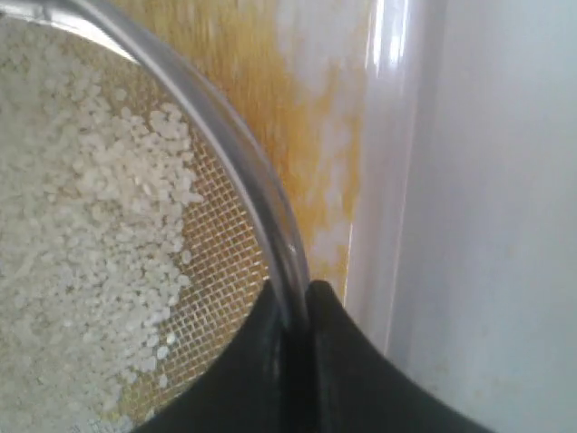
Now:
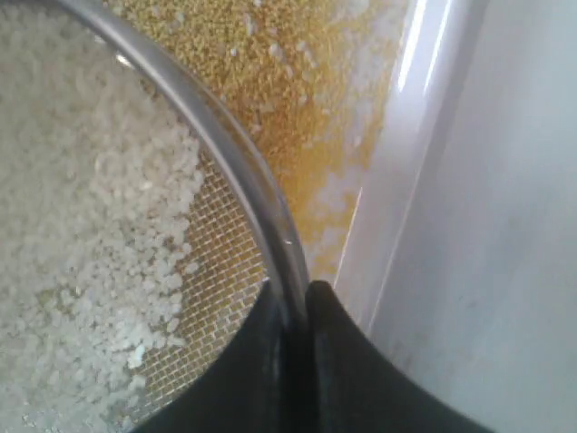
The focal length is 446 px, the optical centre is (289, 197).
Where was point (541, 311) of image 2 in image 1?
[564, 355]
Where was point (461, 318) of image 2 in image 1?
[481, 368]
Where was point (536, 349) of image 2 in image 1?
[565, 395]
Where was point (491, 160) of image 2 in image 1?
[487, 204]
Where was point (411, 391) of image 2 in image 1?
on the gripper
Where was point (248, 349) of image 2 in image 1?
on the gripper
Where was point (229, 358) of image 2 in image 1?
on the gripper
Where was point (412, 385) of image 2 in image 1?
on the gripper
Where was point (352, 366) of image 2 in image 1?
on the gripper
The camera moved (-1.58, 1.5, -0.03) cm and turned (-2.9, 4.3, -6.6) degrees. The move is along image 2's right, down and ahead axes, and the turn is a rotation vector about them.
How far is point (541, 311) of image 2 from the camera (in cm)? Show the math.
In image 1: (564, 355)
Lens distortion: small
Without the rotation = (564, 355) rotated by (2.9, -4.3, 6.6) degrees = (498, 351)
Disparity in x = 498 - 541 = -43 px
Pixels from centre = 498 - 289 = 209 px
Depth = (focal length * move right - pixels from centre * move ahead) / disparity = (446 * (-1.58) - 209 * (-0.03)) / (-43) = (-704.68 - (-6.27)) / (-43) = -698.41 / (-43) = 16.2 cm
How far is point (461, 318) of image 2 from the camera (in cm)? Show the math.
In image 1: (481, 368)
Lens distortion: small
Without the rotation = (481, 368) rotated by (2.9, -4.3, 6.6) degrees = (421, 356)
Disparity in x = 421 - 461 = -40 px
Pixels from centre = 421 - 289 = 132 px
Depth = (focal length * move right - pixels from centre * move ahead) / disparity = (446 * (-1.58) - 132 * (-0.03)) / (-40) = (-704.68 - (-3.96)) / (-40) = -700.72 / (-40) = 17.5 cm
